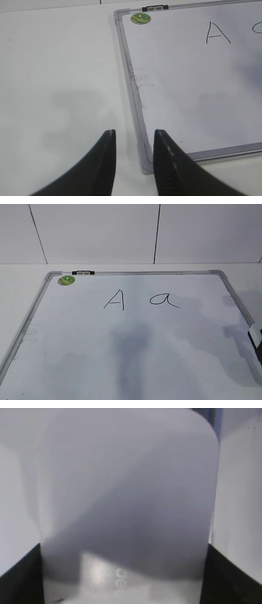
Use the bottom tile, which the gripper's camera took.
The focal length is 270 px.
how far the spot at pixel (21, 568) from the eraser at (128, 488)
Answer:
Around 4.5cm
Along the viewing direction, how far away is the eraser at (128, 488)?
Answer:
Around 9.4cm
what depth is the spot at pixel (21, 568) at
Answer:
Around 9.2cm
